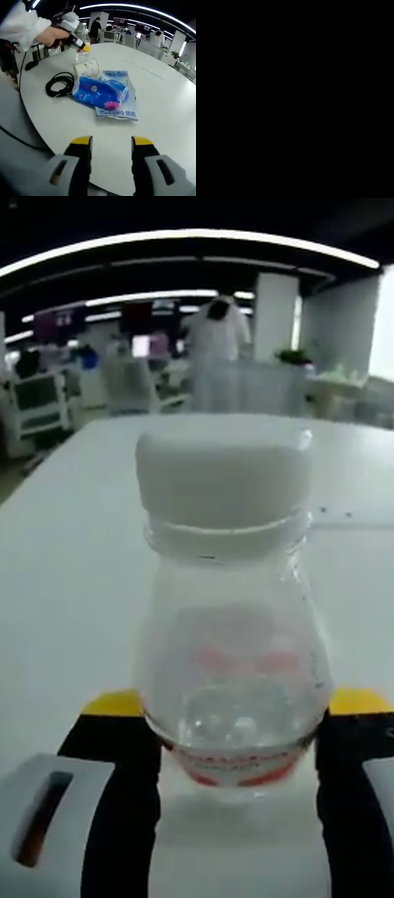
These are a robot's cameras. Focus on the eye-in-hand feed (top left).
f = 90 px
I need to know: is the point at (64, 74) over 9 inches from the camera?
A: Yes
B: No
A: Yes
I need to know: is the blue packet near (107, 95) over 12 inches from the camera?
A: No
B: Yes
A: No
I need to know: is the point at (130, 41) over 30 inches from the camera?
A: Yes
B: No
A: Yes
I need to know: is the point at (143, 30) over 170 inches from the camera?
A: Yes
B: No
B: No
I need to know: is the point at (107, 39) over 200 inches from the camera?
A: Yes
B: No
B: No
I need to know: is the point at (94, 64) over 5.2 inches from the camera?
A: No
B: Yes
B: Yes
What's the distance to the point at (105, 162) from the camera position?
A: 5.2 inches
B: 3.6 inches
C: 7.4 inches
A: 5.2 inches
